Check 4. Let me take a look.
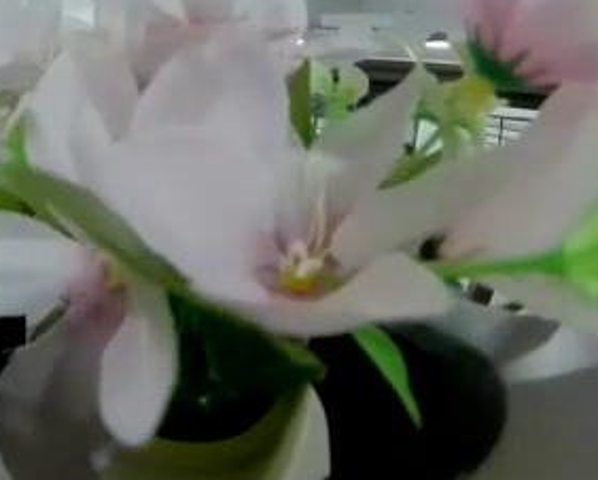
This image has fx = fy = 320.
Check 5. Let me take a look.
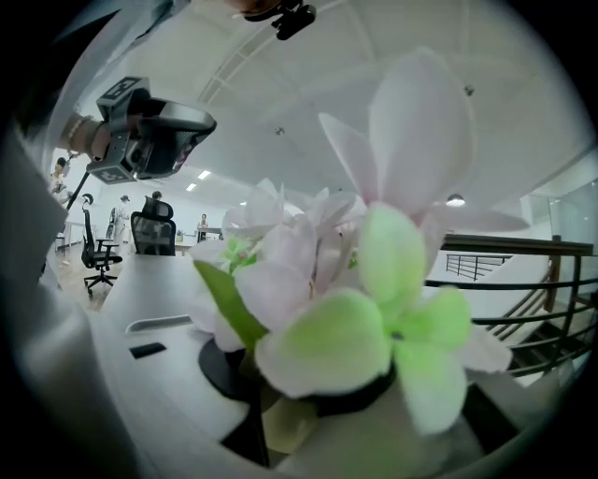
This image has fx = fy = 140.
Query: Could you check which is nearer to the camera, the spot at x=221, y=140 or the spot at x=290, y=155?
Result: spot at x=221, y=140
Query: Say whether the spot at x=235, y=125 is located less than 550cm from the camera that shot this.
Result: yes
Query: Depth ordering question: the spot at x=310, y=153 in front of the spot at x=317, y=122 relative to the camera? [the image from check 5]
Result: no
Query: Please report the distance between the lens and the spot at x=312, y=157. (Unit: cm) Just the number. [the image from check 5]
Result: 371
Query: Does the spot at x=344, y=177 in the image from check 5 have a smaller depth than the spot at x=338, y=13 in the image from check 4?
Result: yes
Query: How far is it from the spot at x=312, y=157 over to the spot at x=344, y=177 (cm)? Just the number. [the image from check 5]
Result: 158
